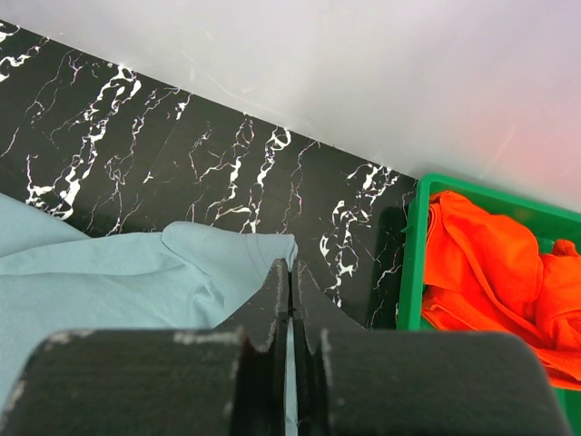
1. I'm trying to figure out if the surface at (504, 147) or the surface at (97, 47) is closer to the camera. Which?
The surface at (504, 147)
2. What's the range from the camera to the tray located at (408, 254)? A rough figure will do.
413 mm
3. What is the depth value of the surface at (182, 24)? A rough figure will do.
364 mm
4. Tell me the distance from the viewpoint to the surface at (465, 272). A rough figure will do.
420 mm
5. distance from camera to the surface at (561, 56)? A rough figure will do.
272 mm
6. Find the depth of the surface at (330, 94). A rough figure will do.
389 mm
